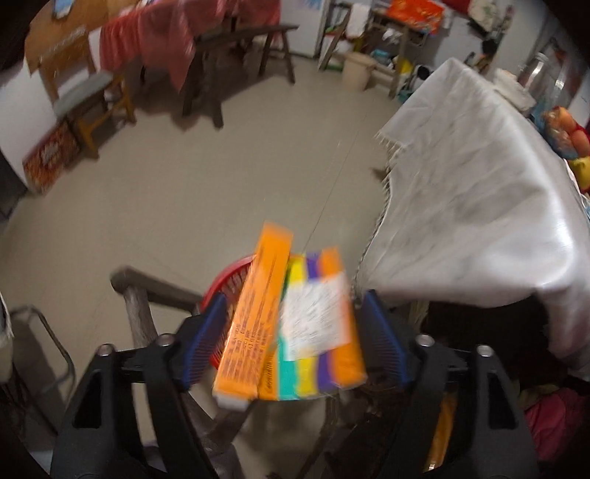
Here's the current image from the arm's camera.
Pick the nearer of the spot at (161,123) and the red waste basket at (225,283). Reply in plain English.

The red waste basket at (225,283) is in front.

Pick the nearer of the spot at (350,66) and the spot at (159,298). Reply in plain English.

The spot at (159,298) is in front.

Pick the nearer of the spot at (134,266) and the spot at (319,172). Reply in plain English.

The spot at (134,266) is in front.

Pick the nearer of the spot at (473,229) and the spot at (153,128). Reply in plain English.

The spot at (473,229) is in front.

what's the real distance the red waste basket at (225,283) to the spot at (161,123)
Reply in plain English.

~127.1 centimeters

